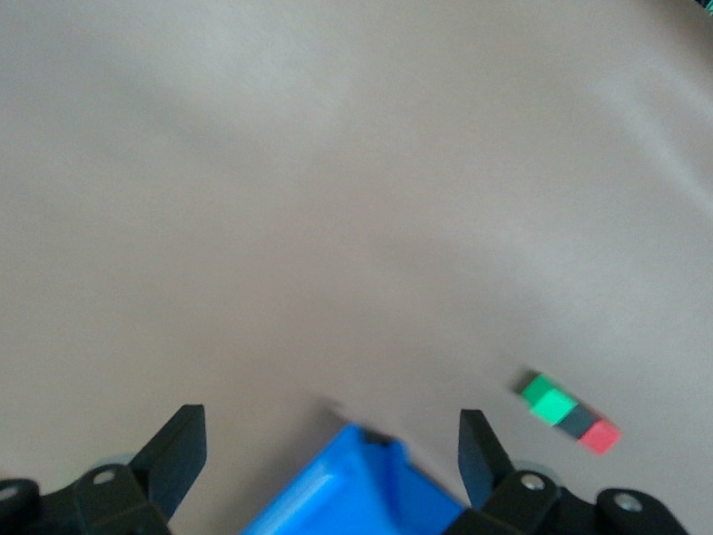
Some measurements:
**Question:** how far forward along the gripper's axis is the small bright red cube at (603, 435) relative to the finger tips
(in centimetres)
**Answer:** About 28.1cm.

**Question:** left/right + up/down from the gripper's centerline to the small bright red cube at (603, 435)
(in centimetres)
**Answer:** 26.9cm to the right, 13.6cm down.

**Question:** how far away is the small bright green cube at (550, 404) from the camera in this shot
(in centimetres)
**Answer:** About 46.1cm.

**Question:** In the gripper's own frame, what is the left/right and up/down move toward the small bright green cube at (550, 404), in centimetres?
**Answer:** 21.5cm to the right, 10.5cm down.

